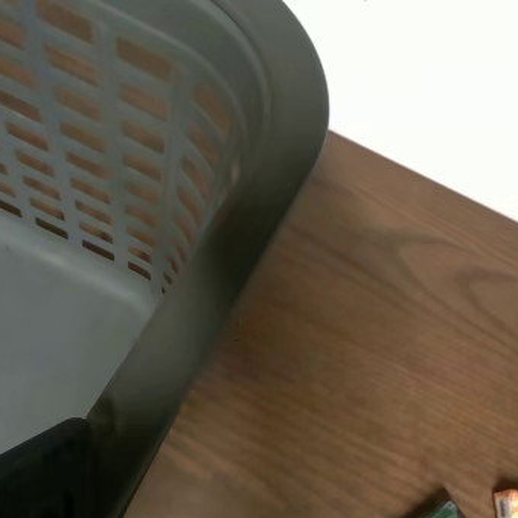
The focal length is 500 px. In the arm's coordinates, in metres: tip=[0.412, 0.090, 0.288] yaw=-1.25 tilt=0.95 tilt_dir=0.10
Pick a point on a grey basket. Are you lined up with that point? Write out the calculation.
Grey basket: pixel (81, 137)
Where the gripper would land if it went straight down: (202, 501)
Offset right in the picture: about -0.094 m
Offset up in the picture: about 0.167 m
Picture right, in the arm's axes = (cos(yaw), sin(yaw)) = (cos(-1.25), sin(-1.25)) = (0.315, -0.949)
Picture up, in the arm's axes = (-sin(yaw), cos(yaw)) = (0.949, 0.315)
Move = offset right * picture right + offset up * picture up = -0.094 * (0.315, -0.949) + 0.167 * (0.949, 0.315) = (0.129, 0.142) m
Target = tip + move = (0.412, 0.090) + (0.129, 0.142) = (0.541, 0.232) m
Distance to move = sqrt(0.129^2 + 0.142^2) = 0.192 m
Lined up (within 0.02 m)? 0.192 >= 0.02, so no
